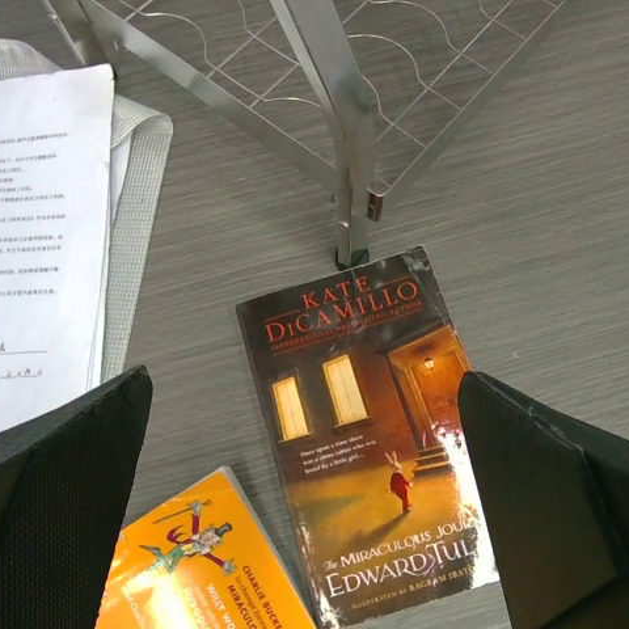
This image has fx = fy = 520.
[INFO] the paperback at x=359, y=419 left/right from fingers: right 2.7 centimeters
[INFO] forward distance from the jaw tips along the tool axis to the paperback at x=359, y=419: 6.6 centimeters
